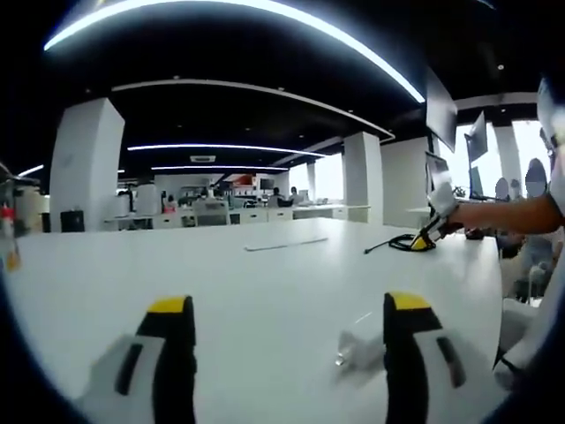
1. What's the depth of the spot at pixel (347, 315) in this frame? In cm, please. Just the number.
20.2
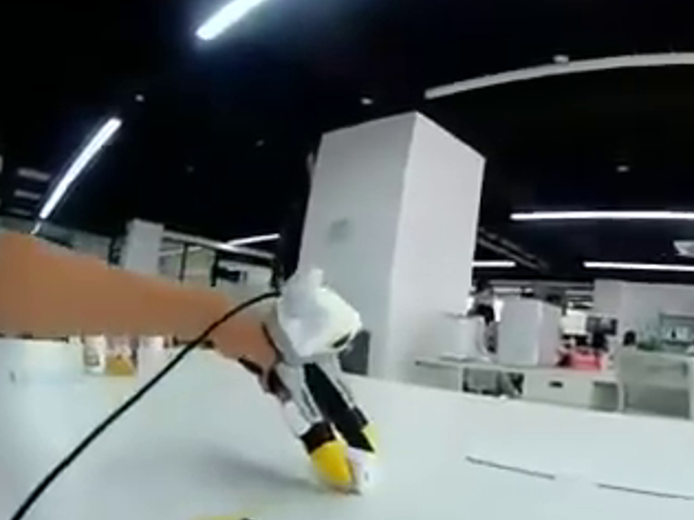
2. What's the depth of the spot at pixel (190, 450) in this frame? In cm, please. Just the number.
50.9
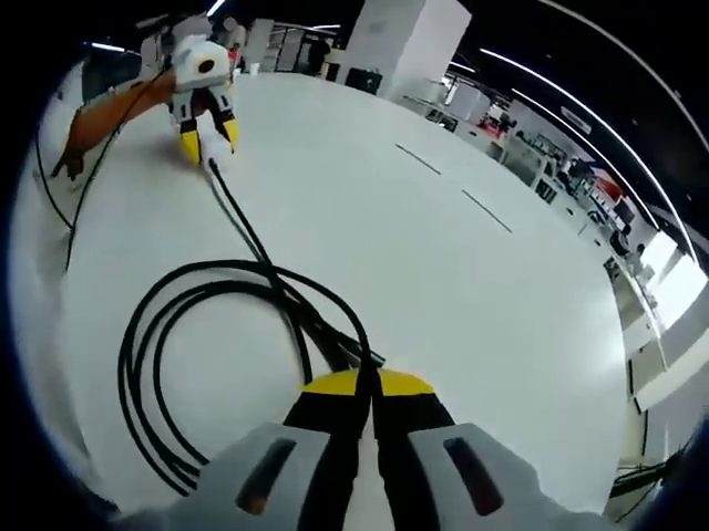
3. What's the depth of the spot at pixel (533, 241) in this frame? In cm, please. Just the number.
36.9
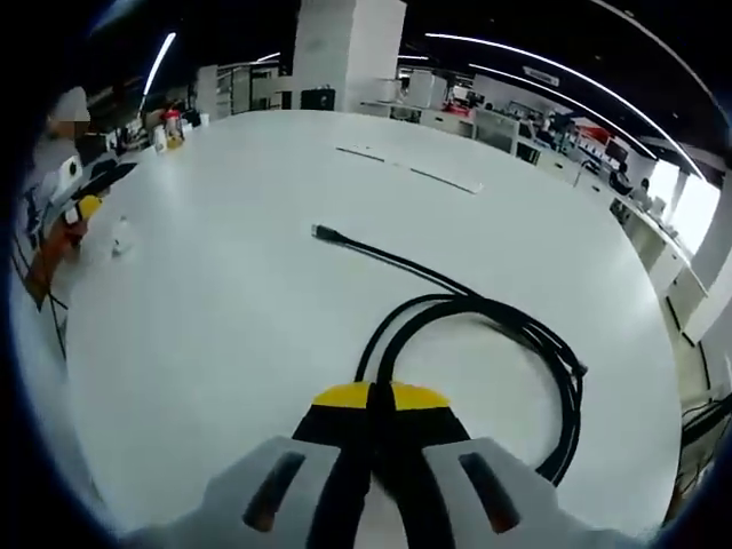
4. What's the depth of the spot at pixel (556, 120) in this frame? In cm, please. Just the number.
354.7
